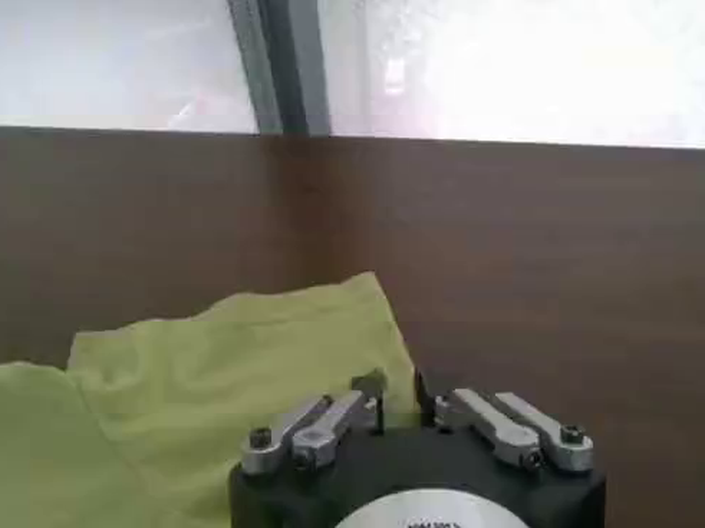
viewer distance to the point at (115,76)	0.589 metres.
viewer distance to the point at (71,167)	0.418 metres.
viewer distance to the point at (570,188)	0.321 metres.
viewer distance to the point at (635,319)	0.231 metres.
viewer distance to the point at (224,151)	0.411 metres.
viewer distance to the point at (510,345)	0.228 metres.
